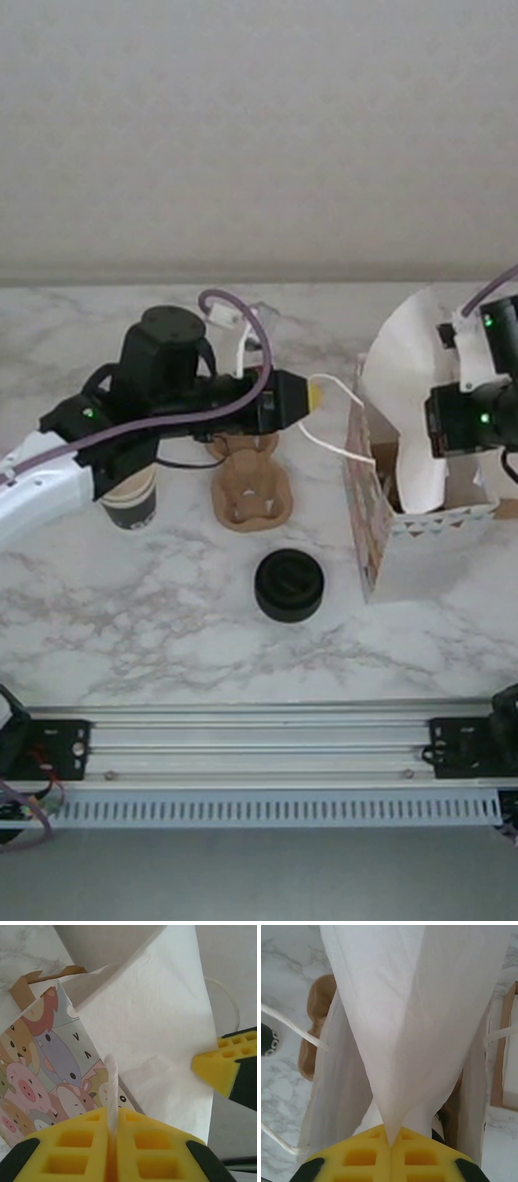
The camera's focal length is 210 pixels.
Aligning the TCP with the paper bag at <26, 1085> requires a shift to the left.
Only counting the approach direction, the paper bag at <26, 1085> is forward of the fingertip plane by ten centimetres.
